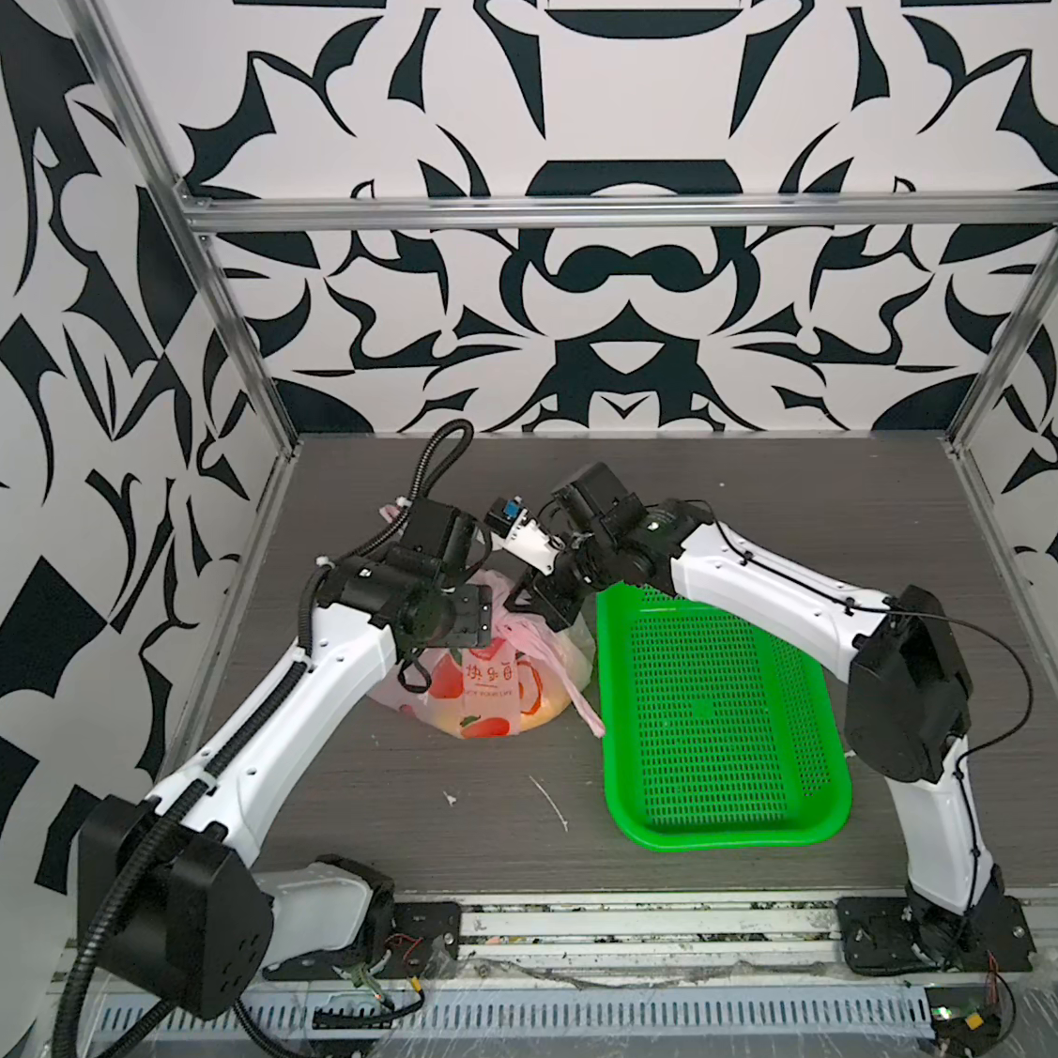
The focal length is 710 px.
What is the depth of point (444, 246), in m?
1.019
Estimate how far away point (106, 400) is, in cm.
83.1
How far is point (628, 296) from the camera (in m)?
1.085
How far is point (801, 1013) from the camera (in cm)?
71.6
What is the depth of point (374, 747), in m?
0.895
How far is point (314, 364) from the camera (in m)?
1.173
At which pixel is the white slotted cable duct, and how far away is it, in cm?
(814, 1009), 71.8 cm
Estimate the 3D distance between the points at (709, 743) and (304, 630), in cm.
55.7
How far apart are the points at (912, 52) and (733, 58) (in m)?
0.208
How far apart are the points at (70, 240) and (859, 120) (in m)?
0.929
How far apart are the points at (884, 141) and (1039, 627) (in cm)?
72.5
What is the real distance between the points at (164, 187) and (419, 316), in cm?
35.8
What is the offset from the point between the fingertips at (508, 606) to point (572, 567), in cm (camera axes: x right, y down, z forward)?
7.8, -5.4, -9.2
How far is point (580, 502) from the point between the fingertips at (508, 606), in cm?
20.3
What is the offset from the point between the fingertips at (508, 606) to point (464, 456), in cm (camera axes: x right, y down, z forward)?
-2.9, -16.8, -12.4
